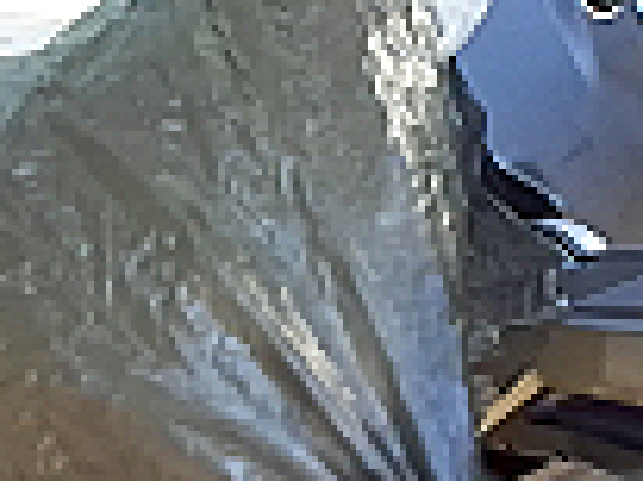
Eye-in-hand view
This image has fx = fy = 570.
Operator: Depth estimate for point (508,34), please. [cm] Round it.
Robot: 54
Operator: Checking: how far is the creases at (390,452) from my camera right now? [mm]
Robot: 120
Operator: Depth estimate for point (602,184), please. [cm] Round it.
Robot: 54
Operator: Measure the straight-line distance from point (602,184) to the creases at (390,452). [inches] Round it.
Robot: 19
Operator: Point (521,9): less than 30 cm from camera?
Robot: no
